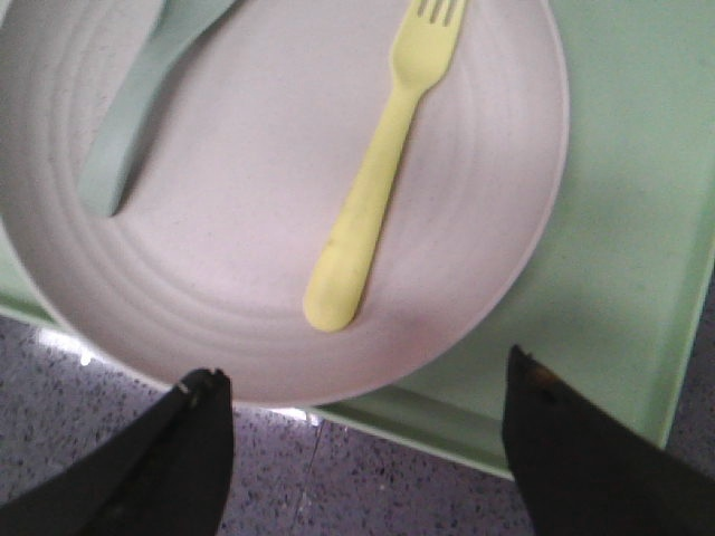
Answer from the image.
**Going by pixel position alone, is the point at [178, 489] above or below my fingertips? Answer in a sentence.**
In the photo, the point at [178, 489] is below the fingertips.

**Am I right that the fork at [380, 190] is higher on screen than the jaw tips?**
Yes.

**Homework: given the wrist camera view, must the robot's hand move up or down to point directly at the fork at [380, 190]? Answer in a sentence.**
Head up to aim at the fork at [380, 190].

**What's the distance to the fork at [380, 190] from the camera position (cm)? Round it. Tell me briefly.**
23 cm or so.

